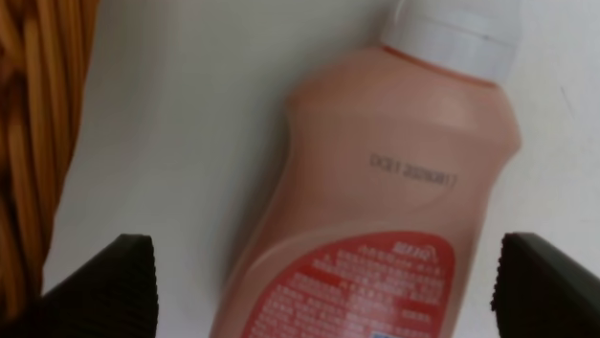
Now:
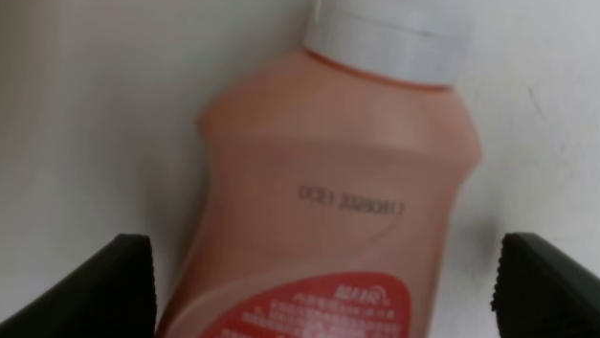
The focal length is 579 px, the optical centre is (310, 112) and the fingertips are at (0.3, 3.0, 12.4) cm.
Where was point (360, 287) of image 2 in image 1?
[414, 245]
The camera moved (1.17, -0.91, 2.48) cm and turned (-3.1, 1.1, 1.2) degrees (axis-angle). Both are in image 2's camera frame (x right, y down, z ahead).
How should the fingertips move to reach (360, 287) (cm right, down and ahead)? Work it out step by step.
In image 1: (414, 245)
Lens distortion: small
Without the rotation = (414, 245) rotated by (3.1, -1.1, -1.2) degrees = (404, 210)
Disparity in y = 210 − 287 = -77 px
Pixels from centre = 210 − 112 = 98 px
Depth = (focal length × move down − pixels from centre × move ahead) ÷ disparity = (579 × (-0.91) − 98 × 2.48) ÷ (-77) = (-526.89 − 243.04) ÷ (-77) = -769.93 ÷ (-77) = 10.0 cm
Right of the camera = (x − centre x) × depth ÷ focal length = (360 − 310) × 10.0 ÷ 579 = 0.9 cm
Down from the camera = (y − centre y) × depth ÷ focal length = (287 − 112) × 10.0 ÷ 579 = 3.0 cm
Offset = (right, down, depth) − fingertips = (0.9, 3.0, 10.0) − (0.3, 3.0, 12.4) = (0.6, 0.0, -2.4) cm
If I closed now, would that point be between the fingertips? yes
